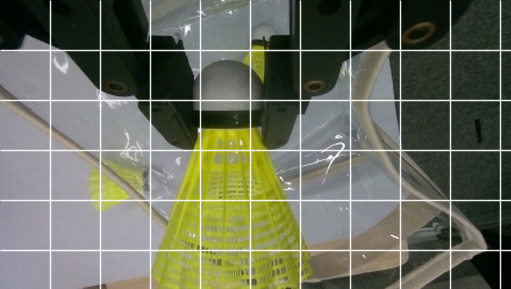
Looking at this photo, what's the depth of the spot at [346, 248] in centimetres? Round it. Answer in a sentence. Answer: As far as I can tell, the spot at [346, 248] is 25 centimetres from the camera.
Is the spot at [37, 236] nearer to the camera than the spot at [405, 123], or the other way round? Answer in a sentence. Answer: Checking the spot at [405, 123] against the spot at [37, 236], the one with less depth is the spot at [37, 236].
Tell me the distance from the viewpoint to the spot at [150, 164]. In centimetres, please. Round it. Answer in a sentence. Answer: As far as I can tell, the spot at [150, 164] is 35 centimetres from the camera.
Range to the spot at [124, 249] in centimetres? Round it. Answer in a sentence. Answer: The estimated depth of the spot at [124, 249] from the camera is 41 centimetres.
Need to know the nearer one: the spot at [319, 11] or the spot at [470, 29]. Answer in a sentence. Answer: Of the two, the spot at [319, 11] and the spot at [470, 29], the one nearest the camera is the spot at [319, 11].
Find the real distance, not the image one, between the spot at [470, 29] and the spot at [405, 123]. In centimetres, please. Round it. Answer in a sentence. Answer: The distance from the spot at [470, 29] to the spot at [405, 123] is 37 centimetres.
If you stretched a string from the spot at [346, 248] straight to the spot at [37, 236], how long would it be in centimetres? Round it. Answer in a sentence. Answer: The distance separating the spot at [346, 248] and the spot at [37, 236] is roughly 47 centimetres.
